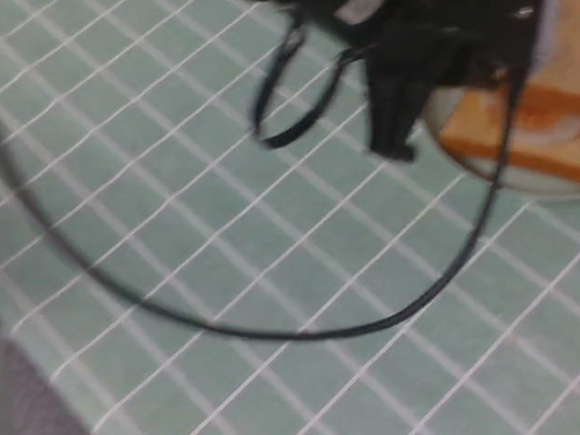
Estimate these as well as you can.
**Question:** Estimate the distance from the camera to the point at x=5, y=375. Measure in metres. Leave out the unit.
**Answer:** 0.621

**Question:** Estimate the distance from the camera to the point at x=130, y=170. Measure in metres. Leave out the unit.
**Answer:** 0.634

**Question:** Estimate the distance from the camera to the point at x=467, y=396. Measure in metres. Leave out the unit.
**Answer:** 0.487

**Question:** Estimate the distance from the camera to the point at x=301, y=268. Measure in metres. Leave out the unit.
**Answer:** 0.557

